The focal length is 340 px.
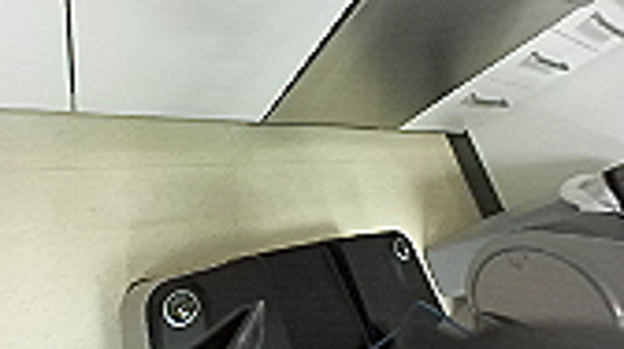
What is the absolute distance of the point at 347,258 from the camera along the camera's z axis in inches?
29.69

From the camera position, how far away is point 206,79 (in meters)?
0.79

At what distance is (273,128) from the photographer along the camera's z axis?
1172mm

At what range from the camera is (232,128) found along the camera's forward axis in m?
1.08

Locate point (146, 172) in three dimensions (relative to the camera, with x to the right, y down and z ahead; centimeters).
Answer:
(-43.7, -0.5, 89.1)

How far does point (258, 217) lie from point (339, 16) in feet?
1.93

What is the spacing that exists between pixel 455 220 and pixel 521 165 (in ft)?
1.24

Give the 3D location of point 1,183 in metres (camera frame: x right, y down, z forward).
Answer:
(-0.677, 0.020, 0.735)

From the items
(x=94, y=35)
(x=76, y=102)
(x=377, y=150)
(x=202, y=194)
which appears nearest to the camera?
(x=94, y=35)

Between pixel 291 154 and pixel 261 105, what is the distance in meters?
0.26

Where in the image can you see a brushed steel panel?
(436, 57)

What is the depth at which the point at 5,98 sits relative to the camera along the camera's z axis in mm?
683

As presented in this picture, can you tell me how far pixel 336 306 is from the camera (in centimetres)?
71.4

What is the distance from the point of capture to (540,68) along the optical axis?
1.19m

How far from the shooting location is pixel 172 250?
0.85 meters

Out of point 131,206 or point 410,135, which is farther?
point 410,135

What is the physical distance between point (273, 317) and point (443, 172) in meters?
1.25

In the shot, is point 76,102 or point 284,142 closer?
point 76,102
